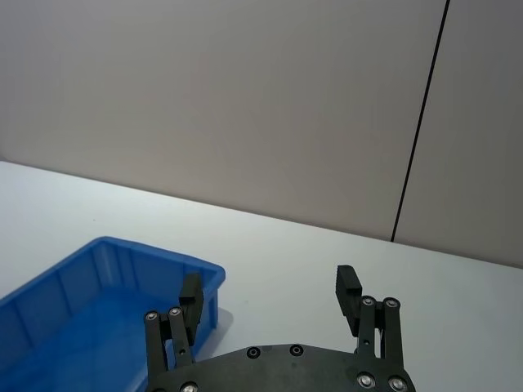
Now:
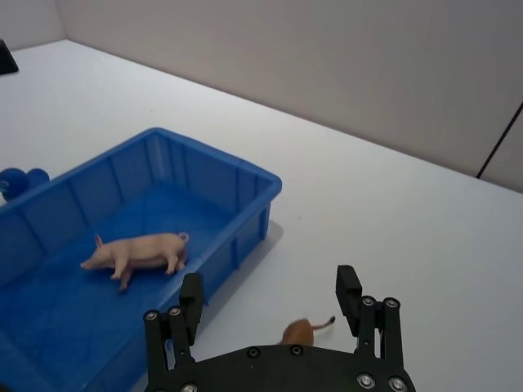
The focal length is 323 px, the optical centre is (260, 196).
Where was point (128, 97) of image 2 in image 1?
[71, 210]
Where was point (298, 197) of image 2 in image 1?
[243, 282]
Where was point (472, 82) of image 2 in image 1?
[366, 167]
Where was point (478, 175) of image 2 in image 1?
[392, 239]
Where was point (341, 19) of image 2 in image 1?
[258, 129]
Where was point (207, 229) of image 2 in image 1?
hidden
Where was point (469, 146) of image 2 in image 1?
[378, 216]
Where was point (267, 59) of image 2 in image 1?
[201, 164]
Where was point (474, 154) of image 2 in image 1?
[384, 222]
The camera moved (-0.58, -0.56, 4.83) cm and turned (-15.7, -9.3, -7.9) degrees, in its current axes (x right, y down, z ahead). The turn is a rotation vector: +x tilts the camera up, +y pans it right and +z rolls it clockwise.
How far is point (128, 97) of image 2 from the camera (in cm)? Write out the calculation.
Same point in image 1: (71, 210)
Lens distortion: small
Without the rotation = (71, 210) rotated by (15.7, 9.3, 7.9) degrees = (137, 101)
Parallax in x = 137 - 128 = 9 px, too small to triangulate
Estimated depth: about 58.9 cm
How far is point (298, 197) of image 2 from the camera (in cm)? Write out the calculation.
Same point in image 1: (243, 282)
Lens distortion: small
Without the rotation = (243, 282) rotated by (15.7, 9.3, 7.9) degrees = (290, 192)
Parallax in x = 290 - 298 = -8 px, too small to triangulate
Estimated depth: about 40.3 cm
